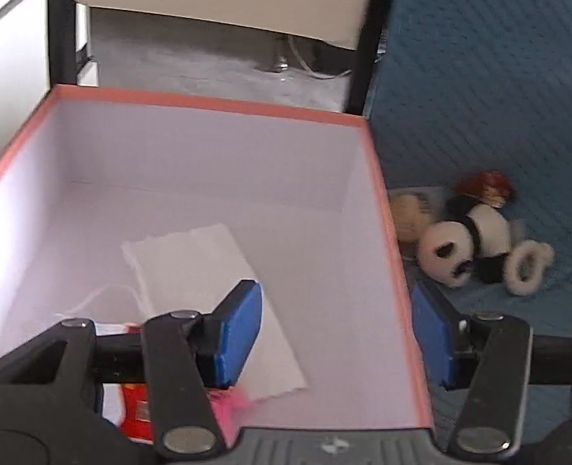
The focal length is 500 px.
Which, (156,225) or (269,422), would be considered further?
(156,225)

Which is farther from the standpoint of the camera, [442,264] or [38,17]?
[38,17]

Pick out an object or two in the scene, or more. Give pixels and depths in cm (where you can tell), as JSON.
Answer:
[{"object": "white folded cloth", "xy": [205, 285], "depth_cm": 44.8}, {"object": "pink-rimmed box", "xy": [384, 224], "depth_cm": 36.6}, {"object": "pink toy", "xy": [229, 403]}, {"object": "panda plush", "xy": [462, 242], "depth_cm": 46.4}, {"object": "blue textured cloth", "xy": [538, 23], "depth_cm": 39.6}, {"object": "white ring", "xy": [529, 263]}]

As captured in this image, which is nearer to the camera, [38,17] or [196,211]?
[196,211]

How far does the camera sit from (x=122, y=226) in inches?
19.23

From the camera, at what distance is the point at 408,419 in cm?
26.6

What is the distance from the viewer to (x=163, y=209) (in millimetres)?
512

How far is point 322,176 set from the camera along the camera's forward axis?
1.683 ft

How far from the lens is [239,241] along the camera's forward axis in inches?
19.52

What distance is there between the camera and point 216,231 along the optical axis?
499 millimetres

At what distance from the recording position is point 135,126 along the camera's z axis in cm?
47.5

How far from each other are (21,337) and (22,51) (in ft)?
1.647

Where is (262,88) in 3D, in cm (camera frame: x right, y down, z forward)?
(-8.2, -47.0, 158.9)

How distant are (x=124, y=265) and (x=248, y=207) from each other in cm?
15.1

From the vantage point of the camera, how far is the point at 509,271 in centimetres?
47.6

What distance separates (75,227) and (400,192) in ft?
1.122

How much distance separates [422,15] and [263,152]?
0.204 metres

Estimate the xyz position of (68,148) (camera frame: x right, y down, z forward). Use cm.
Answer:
(-23.2, -8.3, 48.8)
